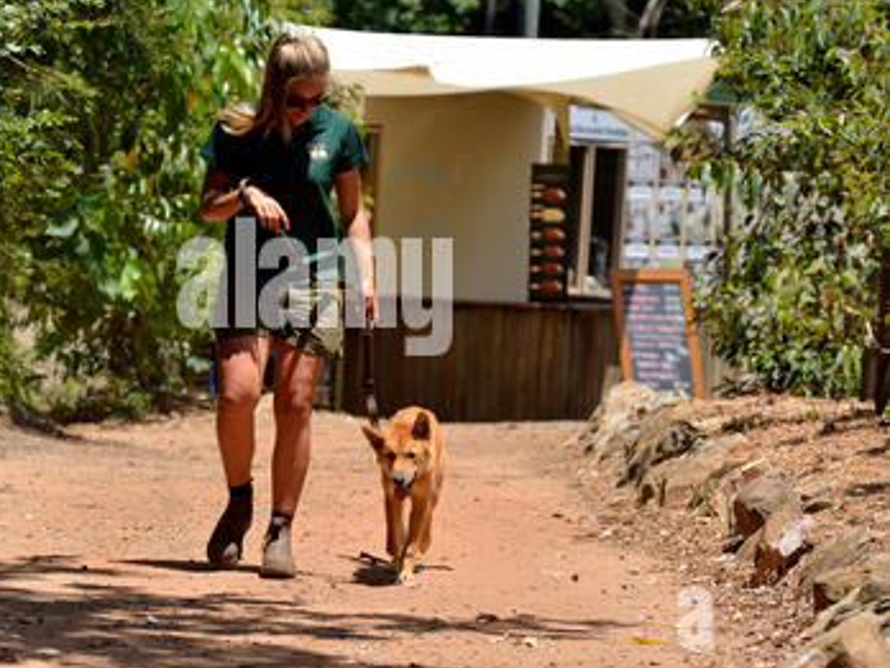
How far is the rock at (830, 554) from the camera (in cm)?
1271.9
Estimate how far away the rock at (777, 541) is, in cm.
1377.3
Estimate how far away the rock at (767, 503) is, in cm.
1529.7
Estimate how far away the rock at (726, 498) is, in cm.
1706.2
